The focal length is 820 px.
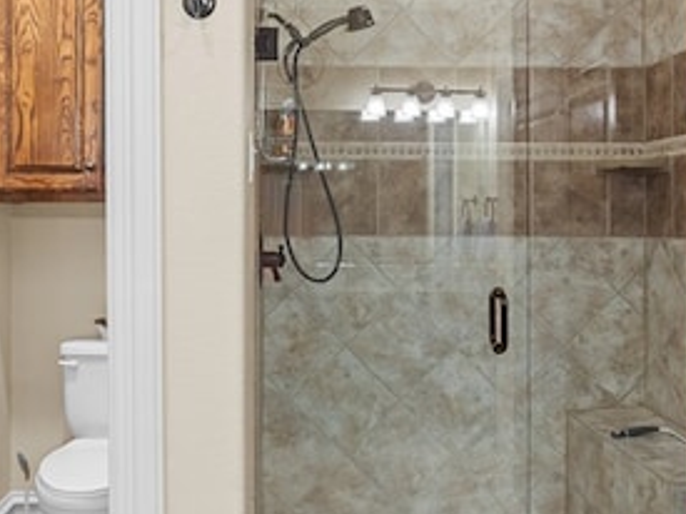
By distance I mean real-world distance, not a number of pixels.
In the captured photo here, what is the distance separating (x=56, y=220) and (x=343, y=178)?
1245 mm

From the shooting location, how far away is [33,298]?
126 inches

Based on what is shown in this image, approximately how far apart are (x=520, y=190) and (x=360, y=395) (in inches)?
34.9

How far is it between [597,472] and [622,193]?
3.26 ft

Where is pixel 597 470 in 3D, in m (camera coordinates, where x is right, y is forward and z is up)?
(0.83, 2.79, -0.70)

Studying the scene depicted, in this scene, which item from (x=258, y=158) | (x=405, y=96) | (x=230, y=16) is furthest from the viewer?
(x=405, y=96)

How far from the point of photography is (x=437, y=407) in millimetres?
2839

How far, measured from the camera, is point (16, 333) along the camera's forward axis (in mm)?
3204

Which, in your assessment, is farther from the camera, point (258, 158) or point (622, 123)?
point (622, 123)

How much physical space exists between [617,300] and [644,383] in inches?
12.8

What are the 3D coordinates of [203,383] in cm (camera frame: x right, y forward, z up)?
(-26, 151, -23)

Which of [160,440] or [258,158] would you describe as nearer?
[160,440]

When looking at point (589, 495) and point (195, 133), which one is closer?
point (195, 133)

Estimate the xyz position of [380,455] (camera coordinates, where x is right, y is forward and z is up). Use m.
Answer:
(0.12, 2.82, -0.67)

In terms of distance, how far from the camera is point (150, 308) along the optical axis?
1.48 meters

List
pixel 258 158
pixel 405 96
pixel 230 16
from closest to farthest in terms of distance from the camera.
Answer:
pixel 230 16 → pixel 258 158 → pixel 405 96

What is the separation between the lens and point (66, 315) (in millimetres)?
3217

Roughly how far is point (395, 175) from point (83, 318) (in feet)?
4.60

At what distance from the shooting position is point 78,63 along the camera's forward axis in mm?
2903

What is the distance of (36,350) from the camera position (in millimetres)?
3210

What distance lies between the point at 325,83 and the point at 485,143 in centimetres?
58

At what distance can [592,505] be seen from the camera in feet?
9.13

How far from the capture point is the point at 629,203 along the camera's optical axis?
3.07 m
